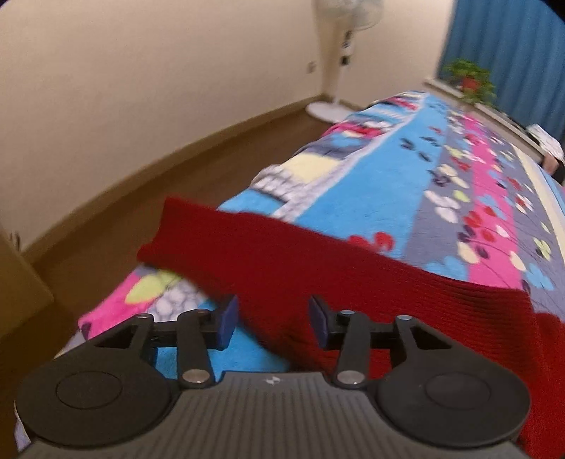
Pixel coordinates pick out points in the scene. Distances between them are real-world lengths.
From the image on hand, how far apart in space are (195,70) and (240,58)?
0.28m

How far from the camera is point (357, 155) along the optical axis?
1.250 ft

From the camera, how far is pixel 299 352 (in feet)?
0.55

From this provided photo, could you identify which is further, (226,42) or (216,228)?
(226,42)

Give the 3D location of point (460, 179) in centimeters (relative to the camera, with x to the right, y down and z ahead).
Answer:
(36.9, -11.5, 42.2)

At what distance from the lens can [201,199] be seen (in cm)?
101.1

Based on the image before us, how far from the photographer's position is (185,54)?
84.3 cm

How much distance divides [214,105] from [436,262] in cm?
119.7

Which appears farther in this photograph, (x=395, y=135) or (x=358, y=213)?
(x=395, y=135)

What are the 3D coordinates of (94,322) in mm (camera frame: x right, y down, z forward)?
(-145, 69, 167)

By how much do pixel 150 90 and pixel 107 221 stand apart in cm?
53.7

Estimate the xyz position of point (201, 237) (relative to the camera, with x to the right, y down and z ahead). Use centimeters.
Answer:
(-6.5, 0.0, 22.5)

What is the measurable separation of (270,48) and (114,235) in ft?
4.00

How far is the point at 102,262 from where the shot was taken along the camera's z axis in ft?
2.50

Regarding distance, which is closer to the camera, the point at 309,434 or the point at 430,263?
the point at 309,434

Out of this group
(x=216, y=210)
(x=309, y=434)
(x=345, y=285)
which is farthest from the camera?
(x=216, y=210)

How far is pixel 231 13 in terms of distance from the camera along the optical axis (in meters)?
0.86

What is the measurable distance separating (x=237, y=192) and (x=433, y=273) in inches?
36.01

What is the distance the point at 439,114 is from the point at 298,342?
97.8 centimetres

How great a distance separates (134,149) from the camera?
91.2 centimetres

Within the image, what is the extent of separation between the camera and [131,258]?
2.599 feet

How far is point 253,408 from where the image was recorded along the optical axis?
50 mm

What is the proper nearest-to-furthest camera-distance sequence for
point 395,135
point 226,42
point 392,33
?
point 395,135 < point 226,42 < point 392,33
